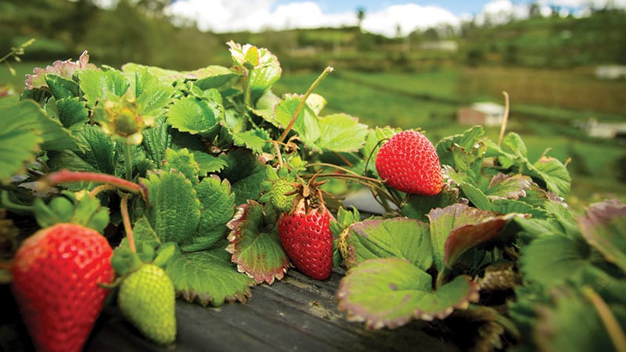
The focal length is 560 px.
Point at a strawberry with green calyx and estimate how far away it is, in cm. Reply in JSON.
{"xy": [147, 292], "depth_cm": 21.7}
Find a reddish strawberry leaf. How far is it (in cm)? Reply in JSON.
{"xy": [387, 242], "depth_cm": 27.5}
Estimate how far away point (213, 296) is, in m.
0.255
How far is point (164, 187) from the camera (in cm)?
26.9
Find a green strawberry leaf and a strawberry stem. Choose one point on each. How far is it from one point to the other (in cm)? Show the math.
Green strawberry leaf: at (399, 294), depth ≈ 23.2 cm
Strawberry stem: at (93, 178), depth ≈ 22.9 cm
Offset across the image ≈ 13.5 cm
Depth offset = 23.2 − 22.9 = 0.3 cm
Straight-line distance = √(offset across the image² + depth offset²) = √(13.5² + 0.3²) = 13.5 cm
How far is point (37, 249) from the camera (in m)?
0.209
